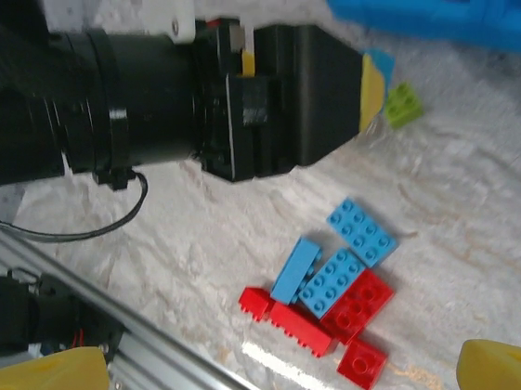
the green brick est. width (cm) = 3
